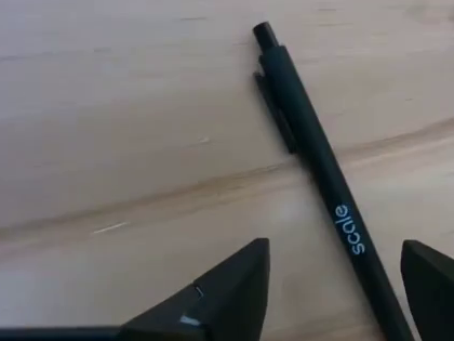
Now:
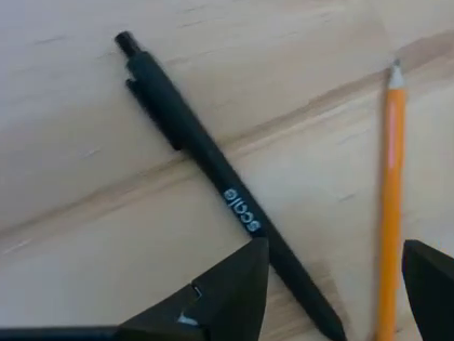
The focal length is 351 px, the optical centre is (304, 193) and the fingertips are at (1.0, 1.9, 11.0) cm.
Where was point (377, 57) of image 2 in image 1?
out of view
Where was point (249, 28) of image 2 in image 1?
[383, 39]
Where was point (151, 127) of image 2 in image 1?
[270, 125]
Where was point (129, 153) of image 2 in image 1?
[243, 148]
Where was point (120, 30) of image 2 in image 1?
[261, 20]
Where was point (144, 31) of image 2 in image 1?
[281, 25]
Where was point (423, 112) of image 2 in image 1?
out of view
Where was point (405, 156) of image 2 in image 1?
out of view
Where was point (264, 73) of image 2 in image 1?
[389, 88]
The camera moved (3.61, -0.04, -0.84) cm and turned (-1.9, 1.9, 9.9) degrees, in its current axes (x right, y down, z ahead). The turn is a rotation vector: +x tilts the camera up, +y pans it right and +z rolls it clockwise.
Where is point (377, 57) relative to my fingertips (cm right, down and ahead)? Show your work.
Same point in image 1: out of view, so can't triangulate
Estimated depth ≈ 15.1 cm
Right of the camera = (x - centre x) × depth / focal length = (377 - 304) × 15.1 / 351 = 3.1 cm
Down from the camera = (y - centre y) × depth / focal length = (57 - 193) × 15.1 / 351 = -5.9 cm
From the fingertips = (right, down, depth) - fingertips = (3.1, -5.9, 15.1) - (1.0, 1.9, 11.0) = (2.1, -7.8, 4.1) cm
Would the fingertips close on that exact spot? no
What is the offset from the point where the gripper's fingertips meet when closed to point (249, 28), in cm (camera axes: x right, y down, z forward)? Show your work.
Same point in image 1: (383, 39)
Lens distortion: small
Corrected for the turn = (383, 39) rotated by (1.9, -1.9, -9.9) degrees = (343, 15)
Disparity in x = 343 - 249 = 94 px
Pixels from centre = 343 - 304 = 39 px
Depth = (focal length × move right - pixels from centre × move ahead) / disparity = (351 × 3.61 - 39 × (-0.84)) / 94 = (1267.11 - (-32.76)) / 94 = 1299.87 / 94 = 13.8 cm
Right of the camera = (x - centre x) × depth / focal length = (249 - 304) × 13.8 / 351 = -2.2 cm
Down from the camera = (y - centre y) × depth / focal length = (28 - 193) × 13.8 / 351 = -6.5 cm
From the fingertips = (right, down, depth) - fingertips = (-2.2, -6.5, 13.8) - (1.0, 1.9, 11.0) = (-3.2, -8.4, 2.8) cm
Would the fingertips close on that exact spot? no
